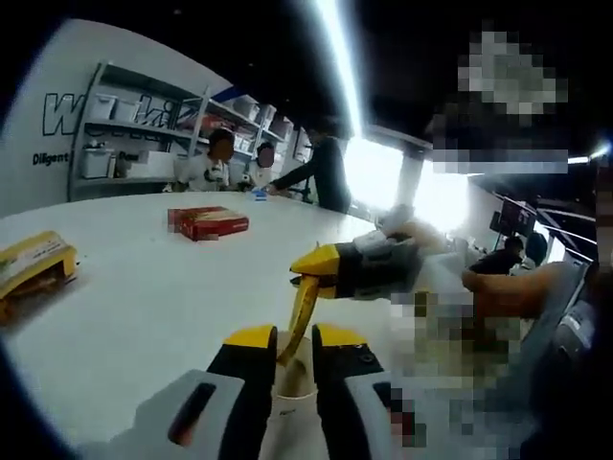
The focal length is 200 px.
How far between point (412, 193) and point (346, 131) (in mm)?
2246

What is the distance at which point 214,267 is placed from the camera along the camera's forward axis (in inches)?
15.70

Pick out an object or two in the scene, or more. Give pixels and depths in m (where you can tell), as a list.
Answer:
- cup (292,383)
- counter (134,287): 0.244 m

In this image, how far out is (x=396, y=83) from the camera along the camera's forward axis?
232.0cm

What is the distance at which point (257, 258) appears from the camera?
0.506 metres

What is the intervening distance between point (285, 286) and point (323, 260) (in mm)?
236

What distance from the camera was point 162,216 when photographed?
0.612 meters

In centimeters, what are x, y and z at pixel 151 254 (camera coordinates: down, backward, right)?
(4.7, -36.0, -33.6)

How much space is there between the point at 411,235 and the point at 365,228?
4.113ft

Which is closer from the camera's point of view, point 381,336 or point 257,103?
point 381,336

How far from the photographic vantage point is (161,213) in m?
0.637

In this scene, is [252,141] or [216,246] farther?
[252,141]

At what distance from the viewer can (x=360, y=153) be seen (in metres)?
4.667

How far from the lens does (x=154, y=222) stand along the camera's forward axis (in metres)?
0.528

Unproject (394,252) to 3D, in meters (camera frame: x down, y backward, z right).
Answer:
(0.020, -0.193, 0.094)

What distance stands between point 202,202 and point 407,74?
10.158 feet

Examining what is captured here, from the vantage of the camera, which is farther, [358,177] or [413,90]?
[358,177]

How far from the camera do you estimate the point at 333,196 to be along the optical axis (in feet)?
6.034
